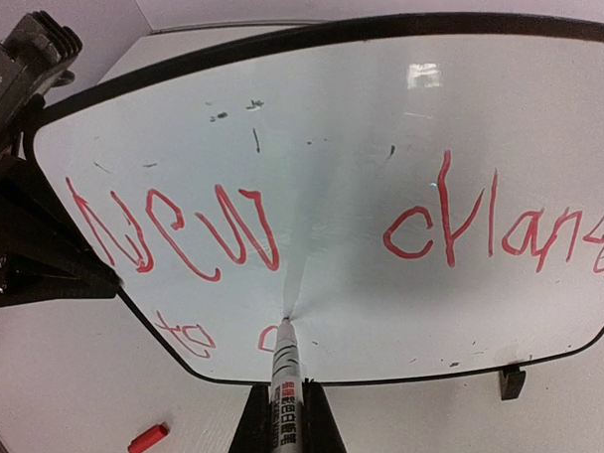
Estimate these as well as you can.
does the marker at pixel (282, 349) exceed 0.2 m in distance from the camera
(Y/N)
N
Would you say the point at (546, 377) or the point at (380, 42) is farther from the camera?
the point at (546, 377)
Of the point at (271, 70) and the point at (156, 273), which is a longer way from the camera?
the point at (156, 273)
